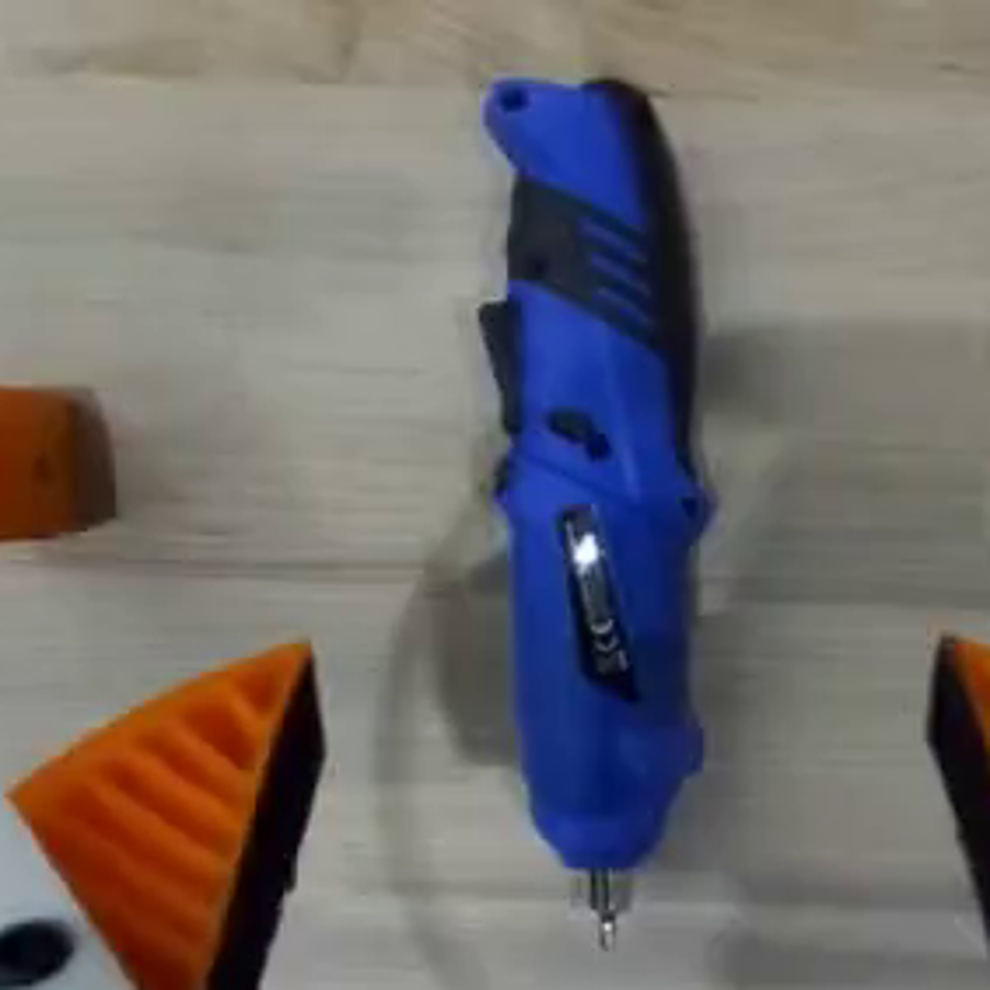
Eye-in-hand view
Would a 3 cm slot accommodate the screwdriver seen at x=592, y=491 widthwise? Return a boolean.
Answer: false
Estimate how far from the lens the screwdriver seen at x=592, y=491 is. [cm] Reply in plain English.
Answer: It's 31.8 cm away.
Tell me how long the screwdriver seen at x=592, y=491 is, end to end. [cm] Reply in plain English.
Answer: Approximately 19.8 cm.
